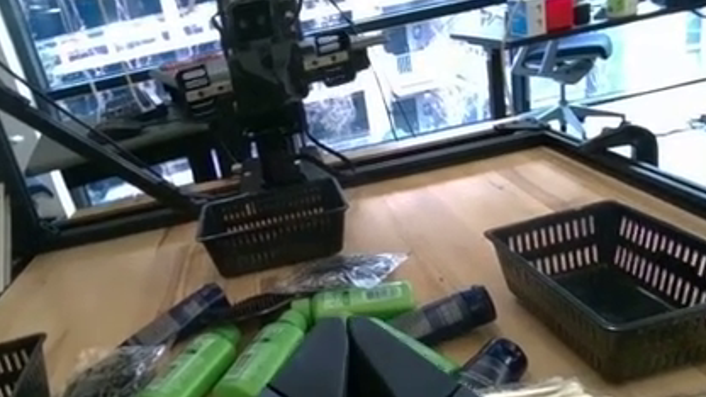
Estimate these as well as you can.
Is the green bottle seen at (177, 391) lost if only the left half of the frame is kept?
No
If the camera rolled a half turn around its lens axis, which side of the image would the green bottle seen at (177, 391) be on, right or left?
Right
